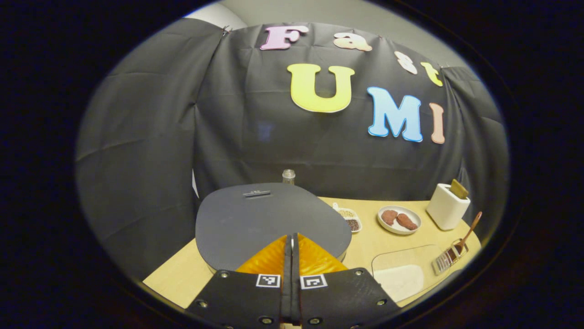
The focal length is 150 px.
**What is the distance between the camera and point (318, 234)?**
The camera is 18.0cm from point (318, 234).

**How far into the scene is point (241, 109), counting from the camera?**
Around 70.1cm.

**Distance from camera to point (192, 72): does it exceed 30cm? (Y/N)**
Y.

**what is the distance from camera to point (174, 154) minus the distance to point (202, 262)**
Estimated 33.1cm.

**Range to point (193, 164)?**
It's roughly 78.2cm from the lens.

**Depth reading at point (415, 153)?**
That's 62.5cm.

